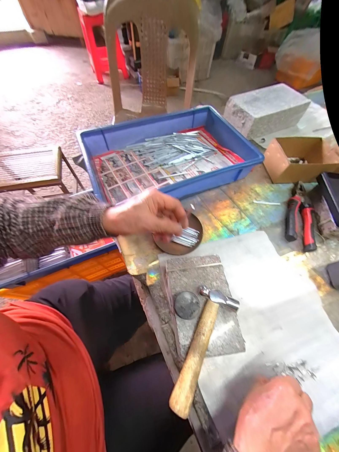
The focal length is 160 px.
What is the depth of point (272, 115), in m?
0.533
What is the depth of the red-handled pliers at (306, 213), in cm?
41.2
